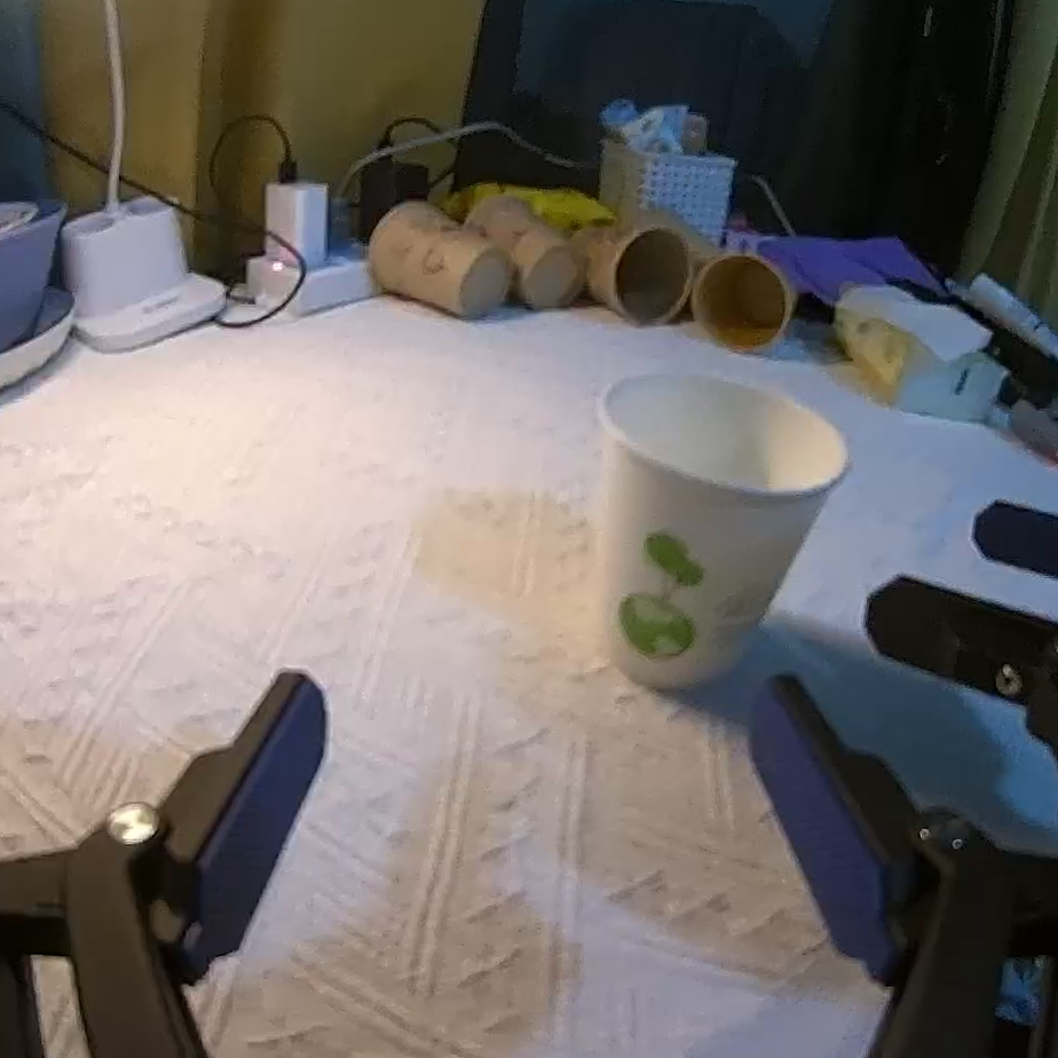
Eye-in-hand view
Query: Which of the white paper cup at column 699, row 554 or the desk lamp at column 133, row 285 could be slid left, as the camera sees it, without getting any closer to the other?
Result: the desk lamp
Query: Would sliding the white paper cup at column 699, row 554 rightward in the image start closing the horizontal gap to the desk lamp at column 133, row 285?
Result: no
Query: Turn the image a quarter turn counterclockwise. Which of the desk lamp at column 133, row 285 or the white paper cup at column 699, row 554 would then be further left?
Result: the desk lamp
